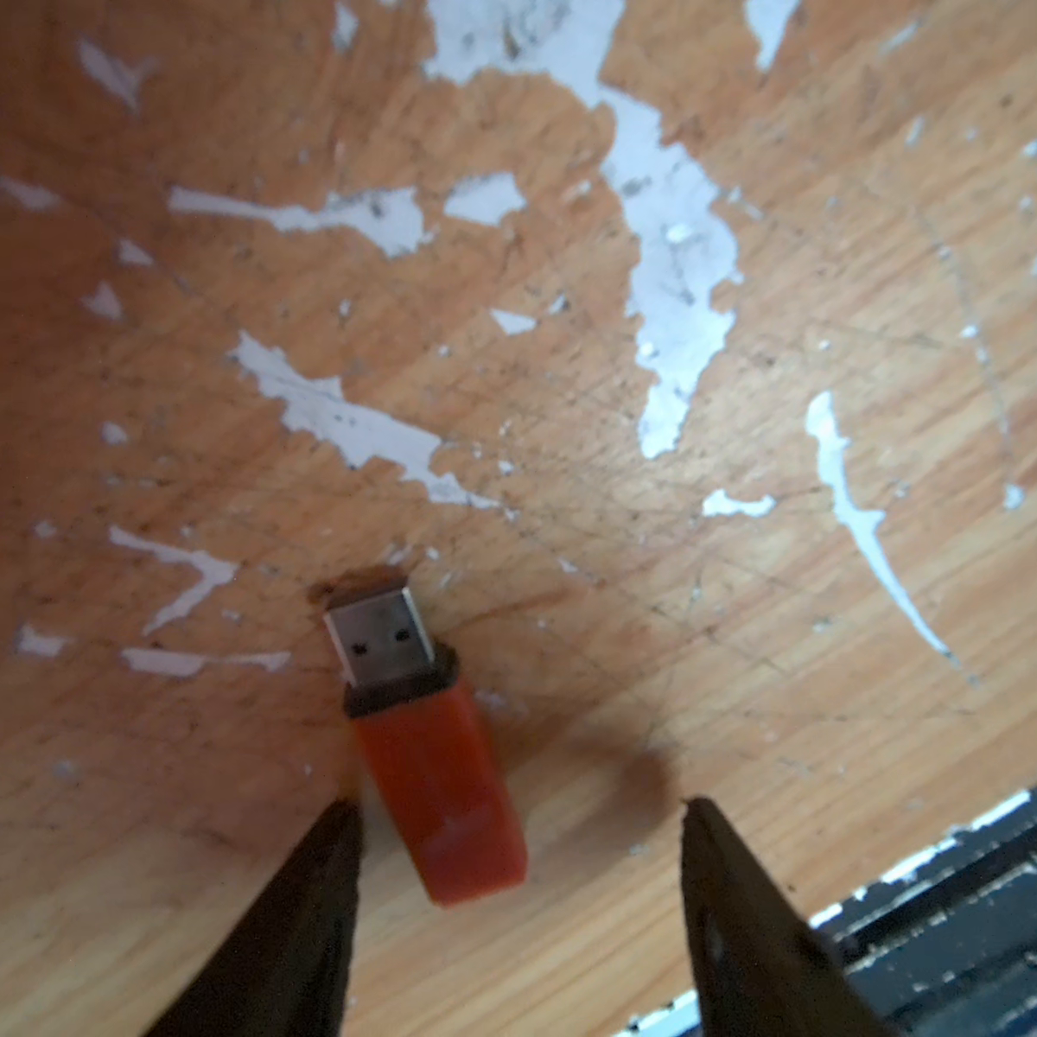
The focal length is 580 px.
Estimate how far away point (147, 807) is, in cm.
9.0
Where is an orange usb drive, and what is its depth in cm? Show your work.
Position in the image: (409, 703)
Edge pixels: (366, 762), (481, 720)
Size in pixels = √((481 - 366)² + (762 - 720)²) = 122 px
Actual size ≈ 1.8 cm
Depth = focal length × actual size / size in pixels = 580 × 1.8 / 122 = 8.6 cm
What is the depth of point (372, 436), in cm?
7.6
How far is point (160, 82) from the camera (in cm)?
6.2
